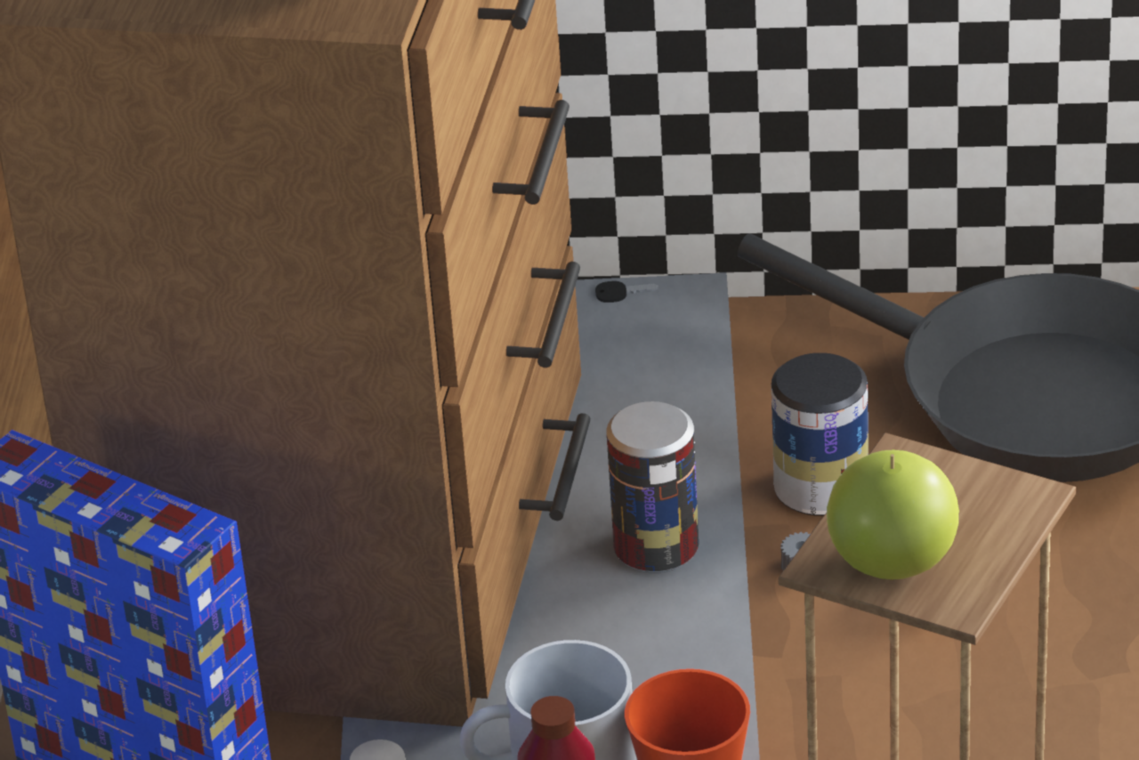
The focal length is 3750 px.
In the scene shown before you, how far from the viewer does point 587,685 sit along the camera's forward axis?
2725 mm

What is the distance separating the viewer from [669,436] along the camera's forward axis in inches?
111.01

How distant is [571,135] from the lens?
330.7 cm

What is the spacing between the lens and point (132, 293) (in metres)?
2.561

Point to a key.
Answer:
(619, 290)

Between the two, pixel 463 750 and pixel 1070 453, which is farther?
pixel 1070 453

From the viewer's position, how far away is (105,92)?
245.9cm

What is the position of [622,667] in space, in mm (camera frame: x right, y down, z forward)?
(38, 206, 2683)

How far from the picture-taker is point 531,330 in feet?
9.304

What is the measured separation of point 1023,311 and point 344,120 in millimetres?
838

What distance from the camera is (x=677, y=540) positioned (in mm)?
2864

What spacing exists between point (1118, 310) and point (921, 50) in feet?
1.050

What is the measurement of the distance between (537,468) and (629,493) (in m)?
0.096

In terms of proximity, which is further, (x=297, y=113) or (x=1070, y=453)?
(x=1070, y=453)

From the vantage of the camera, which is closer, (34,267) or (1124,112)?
(34,267)

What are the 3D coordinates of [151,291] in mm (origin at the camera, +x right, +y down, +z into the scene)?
(-285, -60, 2557)

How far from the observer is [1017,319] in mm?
3087

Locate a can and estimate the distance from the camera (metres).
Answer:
(652, 487), 2.826 metres

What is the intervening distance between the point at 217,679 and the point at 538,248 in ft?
1.607
